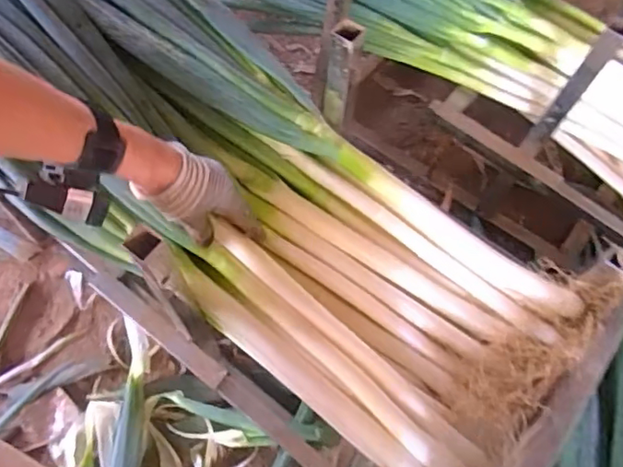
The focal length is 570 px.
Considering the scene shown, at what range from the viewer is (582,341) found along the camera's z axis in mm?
556

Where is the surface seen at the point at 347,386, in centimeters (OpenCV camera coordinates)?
(3.4, 14.7, 56.6)

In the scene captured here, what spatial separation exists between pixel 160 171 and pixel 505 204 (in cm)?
63.2

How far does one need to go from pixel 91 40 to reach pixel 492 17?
52.2 cm

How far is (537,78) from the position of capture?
0.779m

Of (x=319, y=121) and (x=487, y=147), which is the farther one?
(x=487, y=147)

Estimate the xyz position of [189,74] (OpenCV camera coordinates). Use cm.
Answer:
(-13.7, -17.8, 62.0)

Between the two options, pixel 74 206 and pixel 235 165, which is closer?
pixel 74 206

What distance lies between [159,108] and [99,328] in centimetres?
38.8

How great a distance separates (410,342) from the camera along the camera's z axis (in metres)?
0.619

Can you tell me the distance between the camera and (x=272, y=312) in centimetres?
58.0

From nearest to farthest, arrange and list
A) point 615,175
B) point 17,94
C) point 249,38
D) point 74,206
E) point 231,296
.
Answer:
point 17,94 < point 74,206 < point 231,296 < point 249,38 < point 615,175

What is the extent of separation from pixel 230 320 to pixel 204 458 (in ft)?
0.955

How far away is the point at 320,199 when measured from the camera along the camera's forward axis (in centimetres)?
64.4

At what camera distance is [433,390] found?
1.972ft

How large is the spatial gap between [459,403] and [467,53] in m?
0.480

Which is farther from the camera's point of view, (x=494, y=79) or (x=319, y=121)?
(x=494, y=79)

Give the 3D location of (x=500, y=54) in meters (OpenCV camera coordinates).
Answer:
(0.259, -0.247, 0.790)

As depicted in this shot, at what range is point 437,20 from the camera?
2.650 ft

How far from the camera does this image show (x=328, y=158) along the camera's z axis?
63.2 centimetres

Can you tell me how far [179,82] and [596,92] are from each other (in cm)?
50.6

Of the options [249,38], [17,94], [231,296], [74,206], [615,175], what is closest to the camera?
[17,94]

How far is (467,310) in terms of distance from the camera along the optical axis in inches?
24.46
